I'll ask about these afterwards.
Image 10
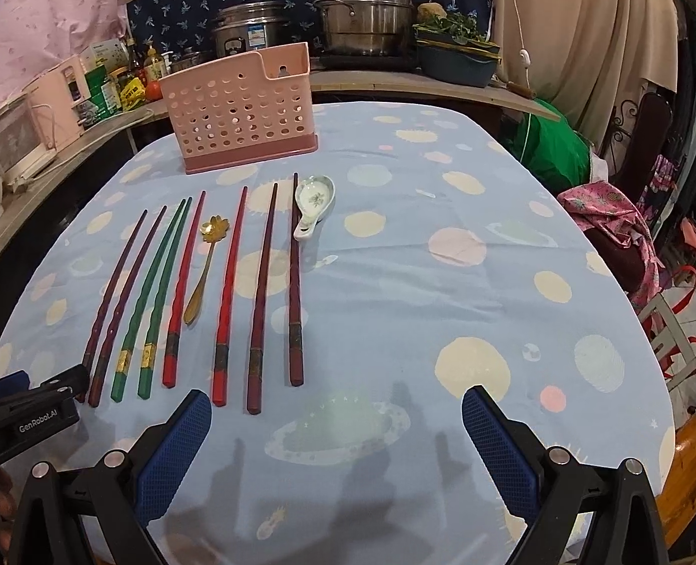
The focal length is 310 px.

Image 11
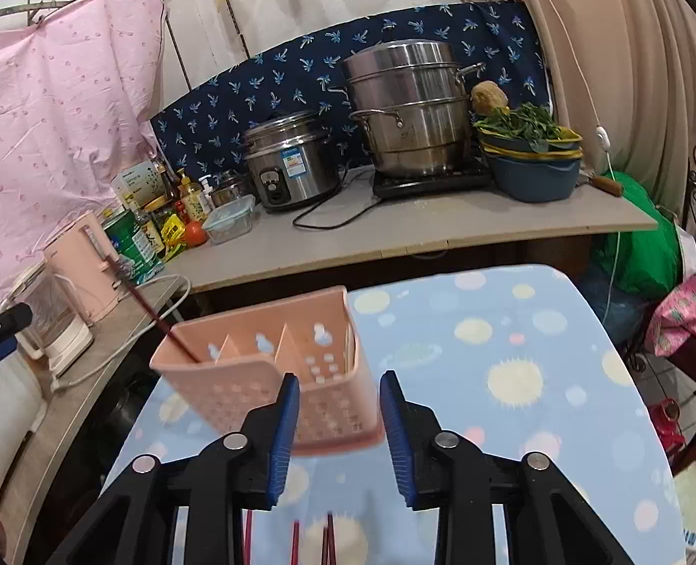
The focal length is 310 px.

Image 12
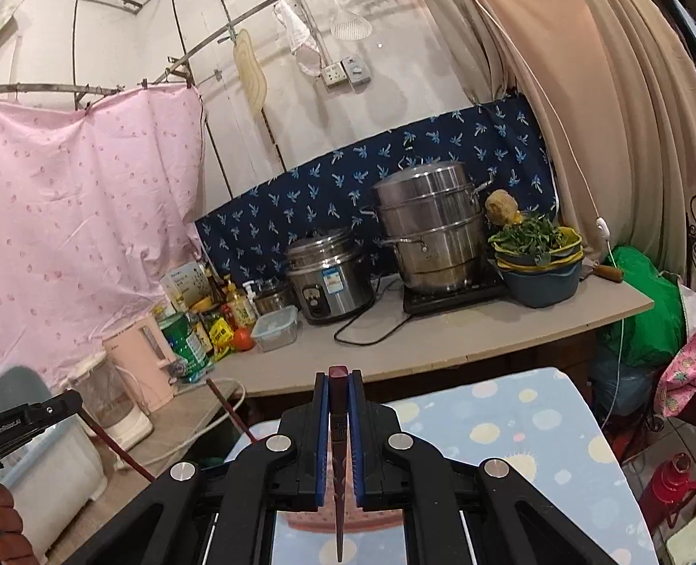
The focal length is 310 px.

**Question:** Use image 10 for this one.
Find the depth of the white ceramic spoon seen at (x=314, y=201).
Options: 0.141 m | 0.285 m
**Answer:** 0.285 m

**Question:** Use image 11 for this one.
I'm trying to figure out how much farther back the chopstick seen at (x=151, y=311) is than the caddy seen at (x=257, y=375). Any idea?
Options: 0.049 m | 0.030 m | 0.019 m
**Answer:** 0.049 m

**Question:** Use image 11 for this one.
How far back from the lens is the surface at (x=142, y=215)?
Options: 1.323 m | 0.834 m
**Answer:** 0.834 m

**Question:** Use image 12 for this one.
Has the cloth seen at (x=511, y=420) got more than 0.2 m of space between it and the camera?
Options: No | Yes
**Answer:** Yes

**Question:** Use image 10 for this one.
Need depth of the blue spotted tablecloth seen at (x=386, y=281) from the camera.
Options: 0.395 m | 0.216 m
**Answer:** 0.216 m

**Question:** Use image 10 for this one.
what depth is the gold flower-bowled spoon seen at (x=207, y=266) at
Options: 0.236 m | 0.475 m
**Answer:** 0.236 m

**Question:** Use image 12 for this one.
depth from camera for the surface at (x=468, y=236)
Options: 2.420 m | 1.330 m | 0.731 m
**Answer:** 0.731 m

